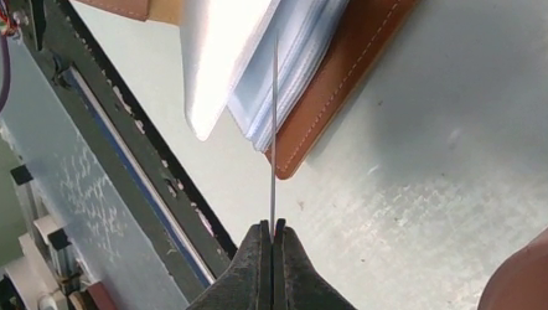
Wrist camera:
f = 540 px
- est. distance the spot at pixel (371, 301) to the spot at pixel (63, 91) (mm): 329
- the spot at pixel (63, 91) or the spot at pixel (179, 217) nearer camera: spot at pixel (179, 217)
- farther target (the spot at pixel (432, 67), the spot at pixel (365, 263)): spot at pixel (365, 263)
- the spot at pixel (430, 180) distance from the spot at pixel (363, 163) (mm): 28
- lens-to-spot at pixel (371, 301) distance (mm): 216
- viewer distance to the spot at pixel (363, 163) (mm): 183
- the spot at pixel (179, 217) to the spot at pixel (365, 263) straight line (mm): 176
